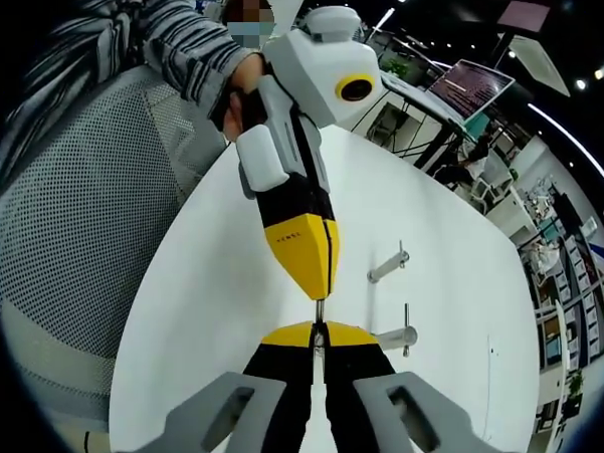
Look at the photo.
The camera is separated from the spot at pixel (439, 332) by 24cm.
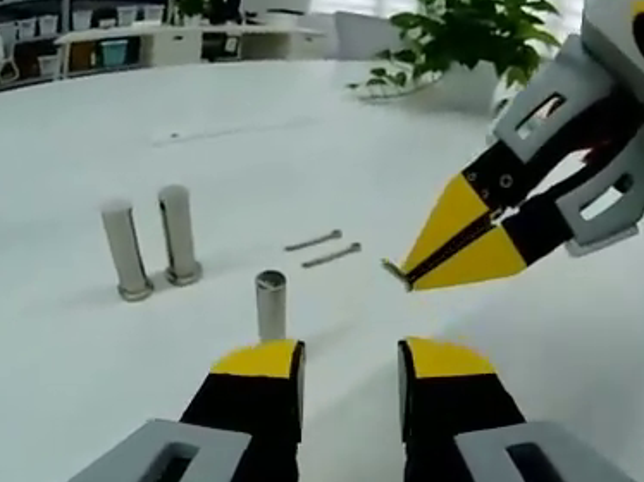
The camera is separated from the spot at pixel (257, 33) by 307cm.
